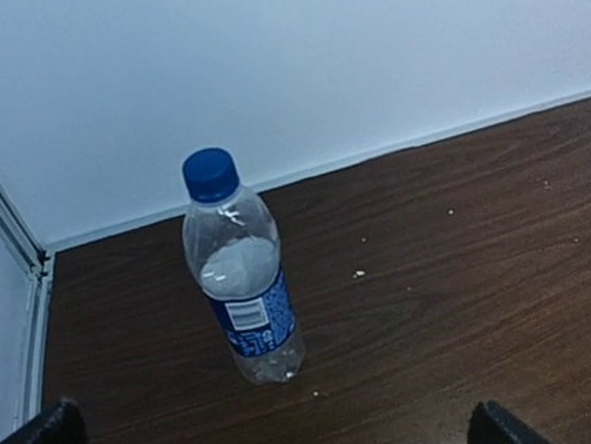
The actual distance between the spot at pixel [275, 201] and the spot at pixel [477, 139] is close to 11.8in.
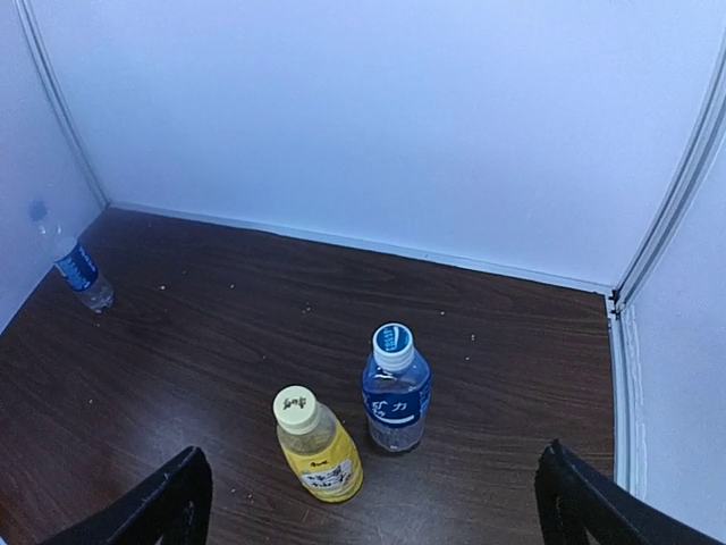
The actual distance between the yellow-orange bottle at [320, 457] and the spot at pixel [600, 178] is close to 19.1in.
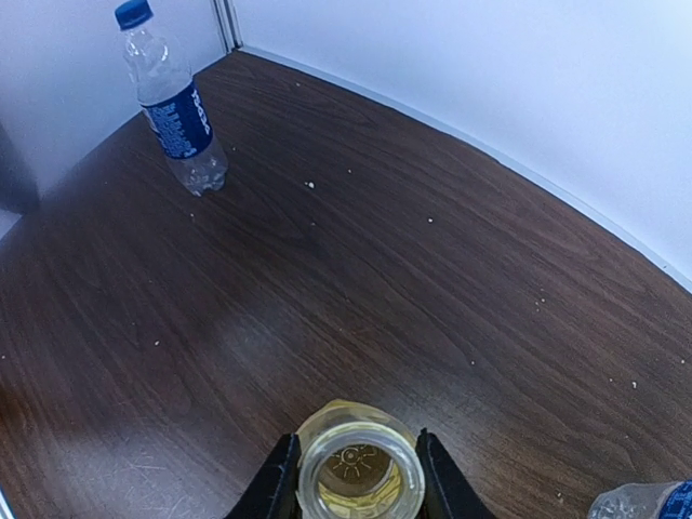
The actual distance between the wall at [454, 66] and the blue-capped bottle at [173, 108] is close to 12.8in.
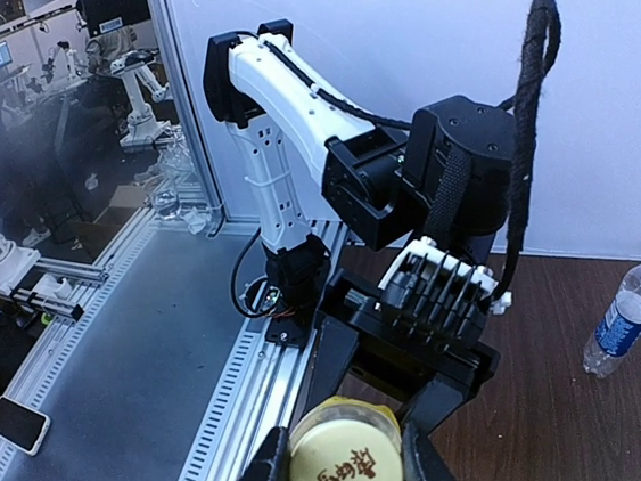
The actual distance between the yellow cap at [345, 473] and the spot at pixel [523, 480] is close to 18.2in.
